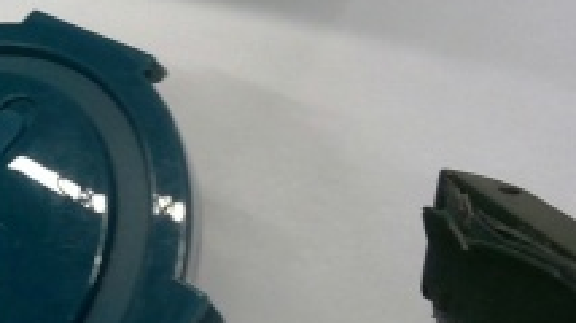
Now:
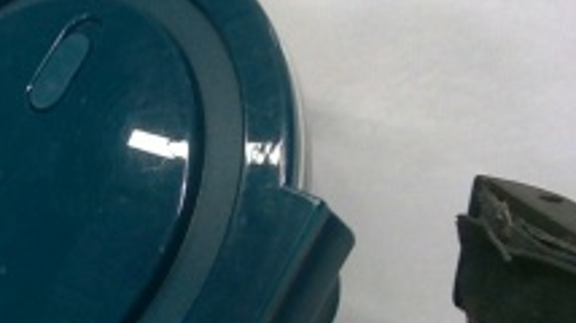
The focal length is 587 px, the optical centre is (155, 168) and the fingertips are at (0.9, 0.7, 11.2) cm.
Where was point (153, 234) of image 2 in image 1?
[65, 302]
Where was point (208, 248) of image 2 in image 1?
[111, 321]
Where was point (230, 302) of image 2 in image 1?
out of view
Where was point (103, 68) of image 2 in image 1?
[34, 147]
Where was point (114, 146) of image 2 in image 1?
[38, 219]
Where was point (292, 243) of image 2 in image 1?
out of view
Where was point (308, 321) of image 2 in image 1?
out of view
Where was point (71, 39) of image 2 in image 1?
[5, 113]
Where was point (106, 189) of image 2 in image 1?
[27, 256]
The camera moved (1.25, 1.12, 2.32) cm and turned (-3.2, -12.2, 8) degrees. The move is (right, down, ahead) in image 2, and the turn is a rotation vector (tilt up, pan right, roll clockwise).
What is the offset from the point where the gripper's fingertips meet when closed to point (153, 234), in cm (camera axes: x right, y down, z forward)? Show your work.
In image 1: (65, 302)
Lens distortion: small
Without the rotation = (65, 302) rotated by (3.2, 12.2, -8) degrees = (208, 269)
Disparity in x = 208 - 153 = 55 px
Pixels from centre = 208 - 155 = 53 px
Depth = (focal length * move right - pixels from centre * move ahead) / disparity = (587 * 1.25 - 53 * 2.32) / 55 = (733.75 - 122.96) / 55 = 610.79 / 55 = 11.1 cm
Right of the camera = (x - centre x) * depth / focal length = (153 - 155) * 11.1 / 587 = 0.0 cm
Down from the camera = (y - centre y) * depth / focal length = (234 - 168) * 11.1 / 587 = 1.2 cm
Offset = (right, down, depth) - fingertips = (0.0, 1.2, 11.1) - (0.9, 0.7, 11.2) = (-0.9, 0.5, -0.1) cm
If I closed now, would that point be between the fingertips? yes
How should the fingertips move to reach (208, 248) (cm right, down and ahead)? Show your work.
In image 1: (111, 321)
Lens distortion: small
Without the rotation = (111, 321) rotated by (3.2, 12.2, -8) degrees = (255, 284)
Disparity in x = 255 - 208 = 47 px
Pixels from centre = 255 - 155 = 100 px
Depth = (focal length * move right - pixels from centre * move ahead) / disparity = (587 * 1.25 - 100 * 2.32) / 47 = (733.75 - 232) / 47 = 501.75 / 47 = 10.7 cm
Right of the camera = (x - centre x) * depth / focal length = (208 - 155) * 10.7 / 587 = 1.0 cm
Down from the camera = (y - centre y) * depth / focal length = (248 - 168) * 10.7 / 587 = 1.5 cm
Offset = (right, down, depth) - fingertips = (1.0, 1.5, 10.7) - (0.9, 0.7, 11.2) = (0.1, 0.8, -0.5) cm
If I closed now, would that point be between the fingertips? yes
